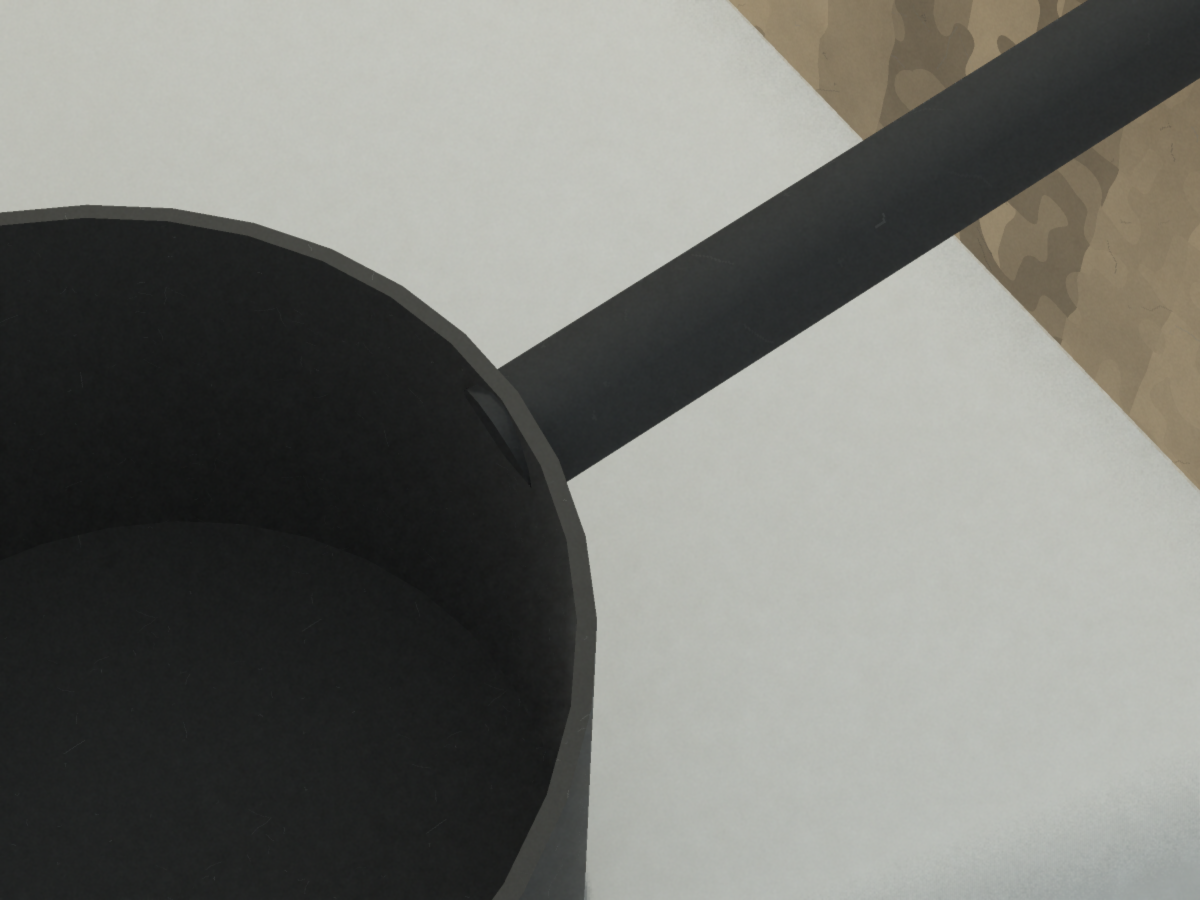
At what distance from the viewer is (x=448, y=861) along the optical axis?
0.376 m

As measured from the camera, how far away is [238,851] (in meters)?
0.377

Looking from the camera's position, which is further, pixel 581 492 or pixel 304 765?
pixel 581 492

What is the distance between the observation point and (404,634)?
1.324 feet

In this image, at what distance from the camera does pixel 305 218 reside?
47.3 cm

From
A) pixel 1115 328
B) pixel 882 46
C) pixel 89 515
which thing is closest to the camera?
pixel 89 515

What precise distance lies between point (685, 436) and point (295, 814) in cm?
11.8

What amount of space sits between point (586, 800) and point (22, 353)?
0.452ft

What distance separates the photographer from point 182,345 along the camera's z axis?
14.66 inches

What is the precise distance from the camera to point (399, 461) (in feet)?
1.231

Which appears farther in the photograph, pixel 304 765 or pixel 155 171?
pixel 155 171

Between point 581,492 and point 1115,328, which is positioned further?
point 1115,328

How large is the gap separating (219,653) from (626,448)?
97 millimetres

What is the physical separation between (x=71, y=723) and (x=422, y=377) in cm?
10.8

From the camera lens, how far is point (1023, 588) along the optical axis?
1.360ft

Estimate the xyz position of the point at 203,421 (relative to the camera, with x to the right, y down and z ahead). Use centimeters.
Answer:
(-7.6, -0.5, 39.1)

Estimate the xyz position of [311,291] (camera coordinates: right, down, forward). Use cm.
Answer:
(-5.0, -2.7, 34.9)

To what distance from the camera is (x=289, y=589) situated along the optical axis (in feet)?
1.344

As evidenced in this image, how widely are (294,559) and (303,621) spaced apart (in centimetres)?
1.5

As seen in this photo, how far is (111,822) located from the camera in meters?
0.380

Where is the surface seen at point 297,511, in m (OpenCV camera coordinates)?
(-0.061, 0.012, 0.410)

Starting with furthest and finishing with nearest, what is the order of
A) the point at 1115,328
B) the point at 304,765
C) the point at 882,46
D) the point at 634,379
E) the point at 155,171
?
the point at 882,46, the point at 1115,328, the point at 155,171, the point at 304,765, the point at 634,379

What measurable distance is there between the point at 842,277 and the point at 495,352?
132 millimetres
